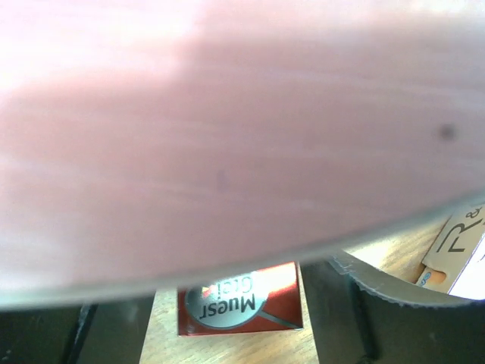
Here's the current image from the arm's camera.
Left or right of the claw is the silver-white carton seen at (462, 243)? Right
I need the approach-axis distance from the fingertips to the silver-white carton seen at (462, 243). 0.6cm
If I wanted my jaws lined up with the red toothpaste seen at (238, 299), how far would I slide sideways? 0.4cm right
